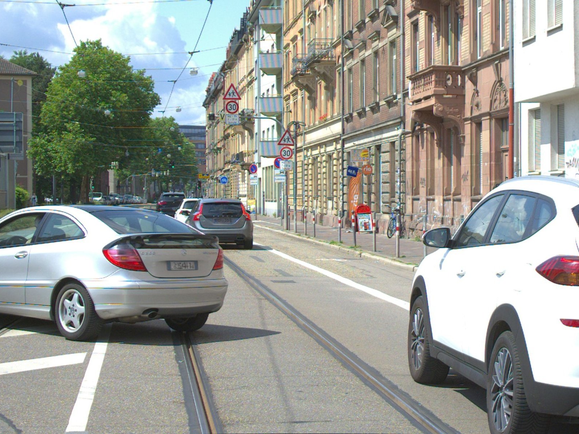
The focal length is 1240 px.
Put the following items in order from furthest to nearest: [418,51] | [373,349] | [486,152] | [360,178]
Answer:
[360,178] > [418,51] > [486,152] > [373,349]

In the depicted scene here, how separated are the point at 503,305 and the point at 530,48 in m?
19.6

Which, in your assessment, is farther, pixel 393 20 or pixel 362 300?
pixel 393 20

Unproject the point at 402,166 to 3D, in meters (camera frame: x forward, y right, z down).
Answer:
(43.96, 4.01, -1.76)

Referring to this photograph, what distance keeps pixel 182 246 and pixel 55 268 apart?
1.37m

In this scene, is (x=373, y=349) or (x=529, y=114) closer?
(x=373, y=349)

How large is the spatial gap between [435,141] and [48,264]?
26337 millimetres

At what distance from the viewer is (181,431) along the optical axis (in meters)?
8.06

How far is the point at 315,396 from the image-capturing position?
30.5ft

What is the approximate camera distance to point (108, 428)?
26.6ft

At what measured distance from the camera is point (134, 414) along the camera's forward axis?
8708mm

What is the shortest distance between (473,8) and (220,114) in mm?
21921

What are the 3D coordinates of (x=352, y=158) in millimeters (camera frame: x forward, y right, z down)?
(54430, 2759, -2542)

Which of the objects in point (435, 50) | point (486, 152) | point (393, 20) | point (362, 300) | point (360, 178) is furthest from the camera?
point (360, 178)

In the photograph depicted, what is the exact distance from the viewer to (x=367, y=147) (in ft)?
166

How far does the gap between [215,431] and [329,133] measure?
180 feet

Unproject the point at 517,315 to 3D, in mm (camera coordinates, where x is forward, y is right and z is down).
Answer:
(7157, 1319, 568)

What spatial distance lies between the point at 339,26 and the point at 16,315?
1820 inches

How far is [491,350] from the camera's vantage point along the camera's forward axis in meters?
7.86

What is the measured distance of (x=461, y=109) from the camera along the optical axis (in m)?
33.5

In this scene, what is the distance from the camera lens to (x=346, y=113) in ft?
185

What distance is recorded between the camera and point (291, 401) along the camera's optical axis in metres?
9.18
